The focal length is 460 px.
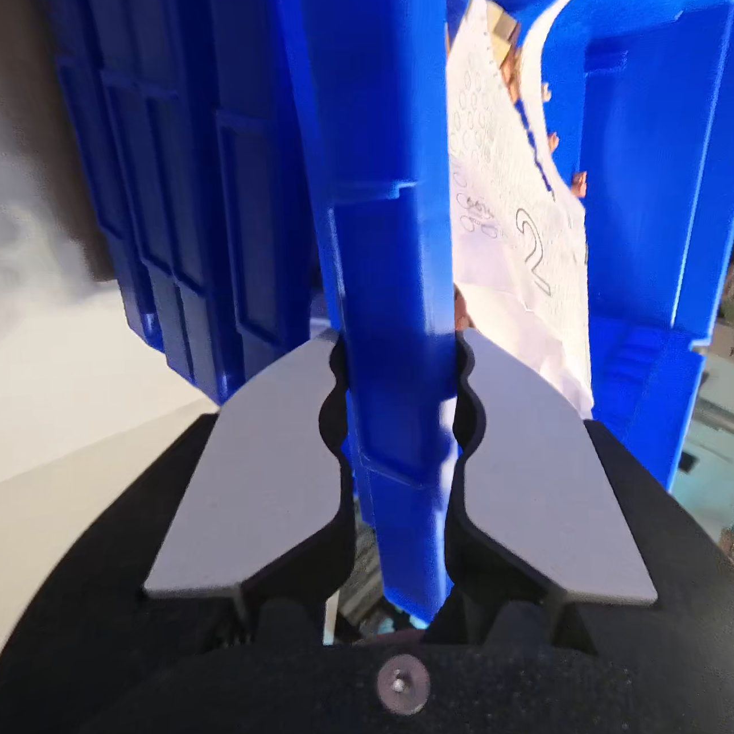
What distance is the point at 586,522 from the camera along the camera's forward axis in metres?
0.070

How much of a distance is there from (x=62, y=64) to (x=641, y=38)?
31.4 centimetres

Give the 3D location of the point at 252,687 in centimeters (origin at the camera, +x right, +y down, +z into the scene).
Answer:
(-1.2, 3.4, 5.1)

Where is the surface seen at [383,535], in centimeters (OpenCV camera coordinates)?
(0.7, 5.5, 15.0)

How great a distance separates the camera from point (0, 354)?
279 mm

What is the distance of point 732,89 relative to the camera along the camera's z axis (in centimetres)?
24.9

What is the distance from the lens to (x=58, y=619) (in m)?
0.062

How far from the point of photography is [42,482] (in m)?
0.335

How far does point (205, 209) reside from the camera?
18.3cm

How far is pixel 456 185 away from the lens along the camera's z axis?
0.535 feet

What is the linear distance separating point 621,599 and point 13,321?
1.053 ft

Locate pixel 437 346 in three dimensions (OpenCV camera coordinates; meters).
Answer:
(0.018, -0.005, 0.110)

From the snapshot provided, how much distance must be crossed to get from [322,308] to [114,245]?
148 mm

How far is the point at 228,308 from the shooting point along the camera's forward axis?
0.691ft

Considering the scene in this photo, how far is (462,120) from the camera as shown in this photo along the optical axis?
164mm

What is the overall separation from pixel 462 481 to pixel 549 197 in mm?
184
